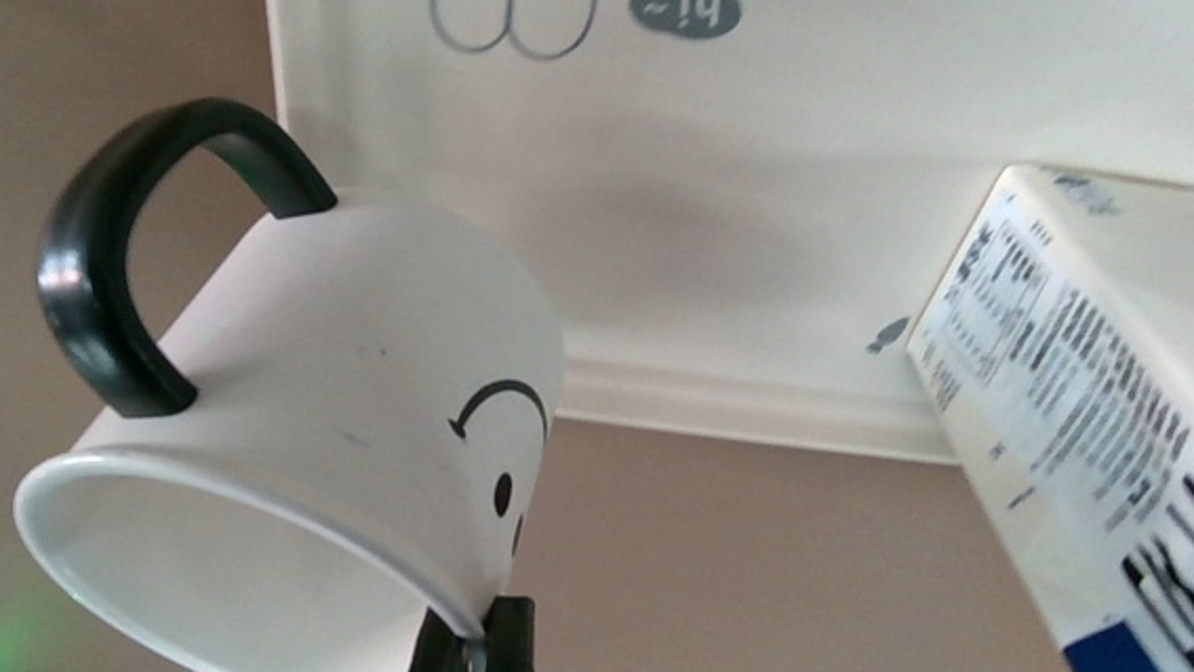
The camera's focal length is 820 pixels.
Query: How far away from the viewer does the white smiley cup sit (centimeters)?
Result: The photo places the white smiley cup at a depth of 12.6 cm.
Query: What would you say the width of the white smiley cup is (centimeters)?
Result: Edge to edge, the white smiley cup spans 9.2 cm.
